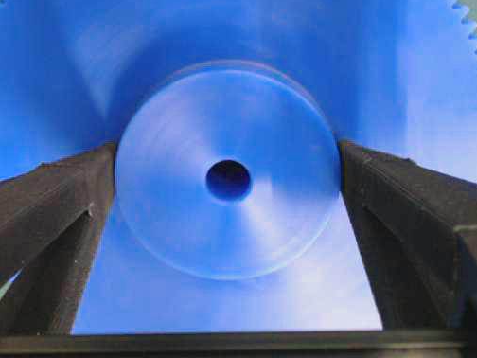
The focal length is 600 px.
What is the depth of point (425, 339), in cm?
8.3
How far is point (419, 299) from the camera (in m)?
0.127
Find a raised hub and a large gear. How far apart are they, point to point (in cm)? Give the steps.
Raised hub: at (229, 226), depth ≈ 16.5 cm
Large gear: at (238, 27), depth ≈ 15.9 cm
Difference across the image ≈ 5.4 cm
Depth difference = 16.5 − 15.9 = 0.6 cm
Distance = √(difference across the image² + depth difference²) = √(5.4² + 0.6²) = 5.4 cm
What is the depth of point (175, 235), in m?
0.165
